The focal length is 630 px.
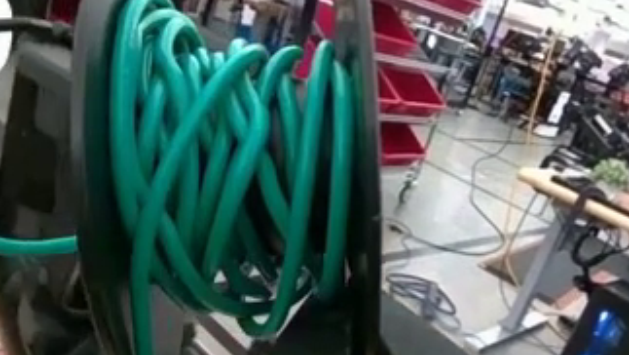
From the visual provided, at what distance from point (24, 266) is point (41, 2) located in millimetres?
4323

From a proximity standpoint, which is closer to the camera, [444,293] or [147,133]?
[147,133]

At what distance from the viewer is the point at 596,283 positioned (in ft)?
8.006

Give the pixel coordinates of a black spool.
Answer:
(102, 172)

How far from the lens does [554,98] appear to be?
5749 mm

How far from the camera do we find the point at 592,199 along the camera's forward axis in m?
2.250

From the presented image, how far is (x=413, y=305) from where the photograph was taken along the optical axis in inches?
108.55

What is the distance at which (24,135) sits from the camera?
0.254 m

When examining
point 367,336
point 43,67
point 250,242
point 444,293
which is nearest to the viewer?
point 367,336

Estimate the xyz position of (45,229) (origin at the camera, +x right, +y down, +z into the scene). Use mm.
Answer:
(-113, 22, 259)

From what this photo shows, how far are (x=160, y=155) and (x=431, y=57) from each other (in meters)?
3.832

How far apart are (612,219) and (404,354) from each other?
7.564ft

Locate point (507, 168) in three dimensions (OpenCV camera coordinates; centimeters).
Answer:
(160.4, -6.8, 531.9)

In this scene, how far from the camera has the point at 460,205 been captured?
4291 millimetres

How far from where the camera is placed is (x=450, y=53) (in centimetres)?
403.3

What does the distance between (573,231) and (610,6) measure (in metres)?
3.406

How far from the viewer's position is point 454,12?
3584 mm

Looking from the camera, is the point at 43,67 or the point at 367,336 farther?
the point at 43,67
